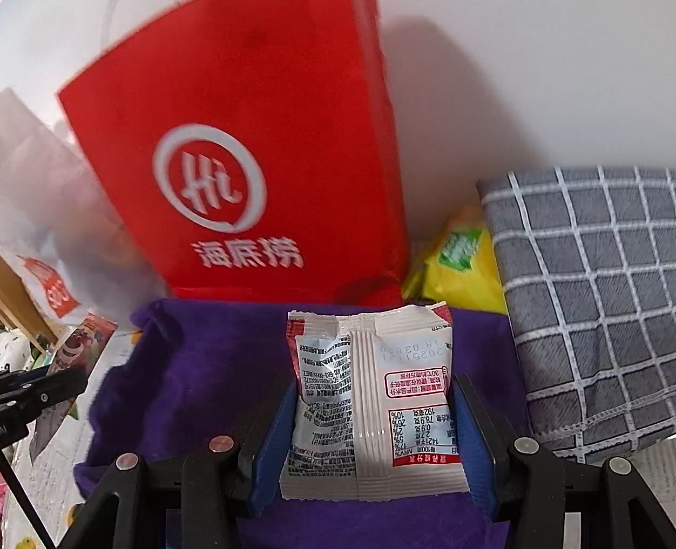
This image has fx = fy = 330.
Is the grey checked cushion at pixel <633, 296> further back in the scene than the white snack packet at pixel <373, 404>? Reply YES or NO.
YES
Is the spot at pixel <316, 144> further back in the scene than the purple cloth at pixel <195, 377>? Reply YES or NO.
NO
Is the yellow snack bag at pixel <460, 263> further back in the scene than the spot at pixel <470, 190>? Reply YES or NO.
NO
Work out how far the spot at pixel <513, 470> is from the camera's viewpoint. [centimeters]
~5.9 centimeters
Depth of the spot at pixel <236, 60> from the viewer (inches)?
~5.6 inches
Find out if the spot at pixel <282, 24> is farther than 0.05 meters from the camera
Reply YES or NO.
YES
